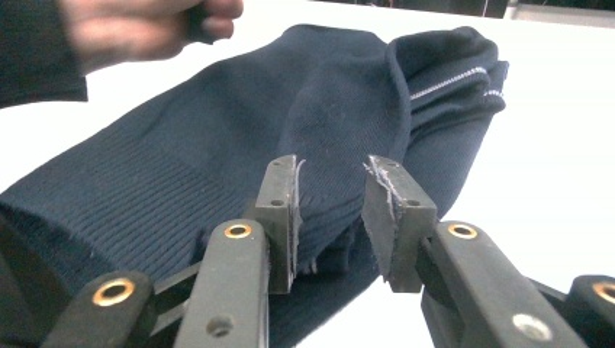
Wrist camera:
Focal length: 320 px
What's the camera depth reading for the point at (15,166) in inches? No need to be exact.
I'd estimate 10 in.
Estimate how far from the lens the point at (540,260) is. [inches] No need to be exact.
The camera is 6 in from the point at (540,260).
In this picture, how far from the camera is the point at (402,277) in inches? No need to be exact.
I'd estimate 3 in.
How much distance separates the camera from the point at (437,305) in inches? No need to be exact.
Around 3 in.
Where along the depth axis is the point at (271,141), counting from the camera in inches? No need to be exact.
9 in or so.
